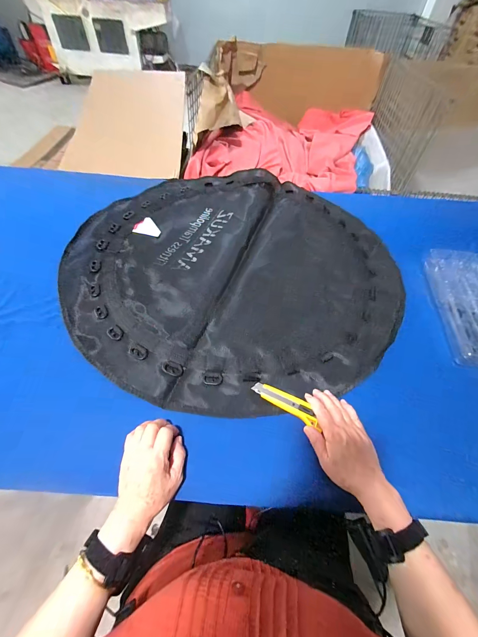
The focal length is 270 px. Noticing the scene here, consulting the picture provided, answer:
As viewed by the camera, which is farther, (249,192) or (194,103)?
(194,103)

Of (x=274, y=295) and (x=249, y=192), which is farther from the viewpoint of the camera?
(x=249, y=192)

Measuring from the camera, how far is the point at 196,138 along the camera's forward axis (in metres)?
1.434

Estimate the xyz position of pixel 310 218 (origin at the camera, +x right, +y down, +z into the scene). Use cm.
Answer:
(24.4, -34.4, 91.0)

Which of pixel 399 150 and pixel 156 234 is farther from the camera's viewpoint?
pixel 399 150

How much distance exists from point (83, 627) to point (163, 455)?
0.634 feet

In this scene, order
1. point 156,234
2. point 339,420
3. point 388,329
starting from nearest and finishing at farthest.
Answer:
point 339,420 < point 388,329 < point 156,234

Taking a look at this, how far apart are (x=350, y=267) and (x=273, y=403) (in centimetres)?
46.2

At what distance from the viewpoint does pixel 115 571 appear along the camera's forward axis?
35.0cm

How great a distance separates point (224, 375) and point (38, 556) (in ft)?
3.904

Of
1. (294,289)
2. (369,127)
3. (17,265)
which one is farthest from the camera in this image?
(369,127)

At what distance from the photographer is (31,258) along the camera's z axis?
4.634ft

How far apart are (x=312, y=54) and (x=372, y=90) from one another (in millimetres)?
503

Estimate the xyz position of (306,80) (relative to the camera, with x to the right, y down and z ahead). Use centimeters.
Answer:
(51.2, -180.7, 202.2)

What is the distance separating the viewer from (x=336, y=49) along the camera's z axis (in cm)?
188.8

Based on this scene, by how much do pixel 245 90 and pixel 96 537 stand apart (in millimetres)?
2690

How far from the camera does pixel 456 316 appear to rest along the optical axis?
0.640m

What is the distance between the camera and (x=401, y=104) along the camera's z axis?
1.976 meters

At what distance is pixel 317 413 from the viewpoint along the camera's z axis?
1.588ft

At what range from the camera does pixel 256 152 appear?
1673mm

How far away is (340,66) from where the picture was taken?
6.303 feet

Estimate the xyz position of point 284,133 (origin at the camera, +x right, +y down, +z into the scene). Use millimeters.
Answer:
(313, -1274, 1830)

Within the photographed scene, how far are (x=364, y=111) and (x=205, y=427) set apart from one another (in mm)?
2545
